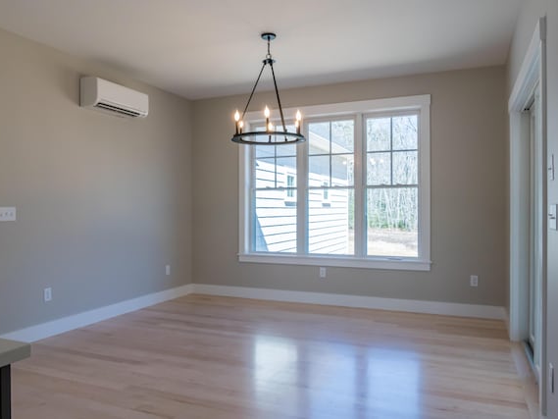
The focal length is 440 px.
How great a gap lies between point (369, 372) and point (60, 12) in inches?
141

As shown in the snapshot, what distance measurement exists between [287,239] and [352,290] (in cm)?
107

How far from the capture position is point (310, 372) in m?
3.18

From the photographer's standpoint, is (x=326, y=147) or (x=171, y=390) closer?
(x=171, y=390)

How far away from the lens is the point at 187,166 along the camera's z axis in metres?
6.12

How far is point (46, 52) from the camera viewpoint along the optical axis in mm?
4071

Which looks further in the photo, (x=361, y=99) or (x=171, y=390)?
(x=361, y=99)

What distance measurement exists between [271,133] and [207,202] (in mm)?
2968

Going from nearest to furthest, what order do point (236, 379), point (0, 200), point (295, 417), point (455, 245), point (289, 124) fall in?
point (295, 417) → point (236, 379) → point (0, 200) → point (455, 245) → point (289, 124)

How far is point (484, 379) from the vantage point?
306 cm

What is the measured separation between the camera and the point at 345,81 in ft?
17.4

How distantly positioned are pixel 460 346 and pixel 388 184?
82.0 inches

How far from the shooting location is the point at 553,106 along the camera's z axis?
2118mm

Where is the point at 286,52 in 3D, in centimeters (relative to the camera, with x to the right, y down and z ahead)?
(8, -154, 433)

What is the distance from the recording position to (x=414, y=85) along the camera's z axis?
5.04 metres

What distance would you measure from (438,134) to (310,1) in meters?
2.40

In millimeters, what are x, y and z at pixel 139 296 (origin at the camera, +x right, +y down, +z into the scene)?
(-1667, 1044, 5242)

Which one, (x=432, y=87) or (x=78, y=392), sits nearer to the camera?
(x=78, y=392)

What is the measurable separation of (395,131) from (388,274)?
5.51 ft

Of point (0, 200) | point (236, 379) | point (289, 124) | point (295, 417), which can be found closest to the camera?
point (295, 417)

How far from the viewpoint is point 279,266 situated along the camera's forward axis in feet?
18.7

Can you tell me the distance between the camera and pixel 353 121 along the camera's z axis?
5.41 meters

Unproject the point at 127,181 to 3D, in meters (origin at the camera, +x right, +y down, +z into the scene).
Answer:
(-1.74, -0.33, 5.05)
